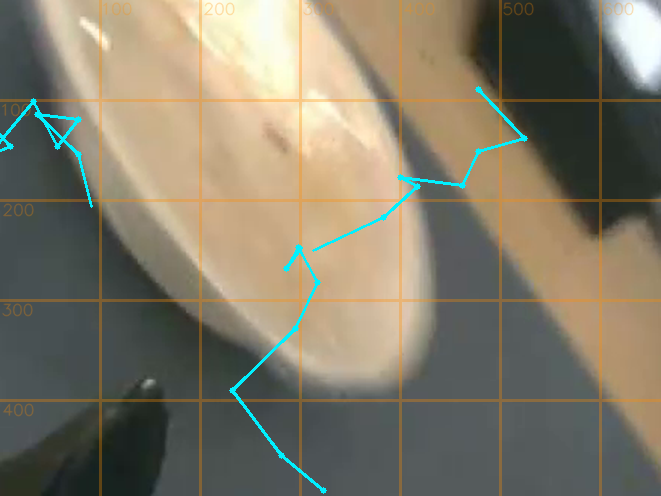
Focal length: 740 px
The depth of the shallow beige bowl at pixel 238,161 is 37.0 centimetres.
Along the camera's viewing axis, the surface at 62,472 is 9.5 centimetres out.
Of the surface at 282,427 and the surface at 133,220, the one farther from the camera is the surface at 282,427.
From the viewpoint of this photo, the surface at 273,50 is 37.3 centimetres away.
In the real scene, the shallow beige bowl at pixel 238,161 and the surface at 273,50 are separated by 4.4 centimetres, point to point.
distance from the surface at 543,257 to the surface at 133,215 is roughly 42.6 centimetres
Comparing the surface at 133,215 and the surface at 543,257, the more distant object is the surface at 543,257.
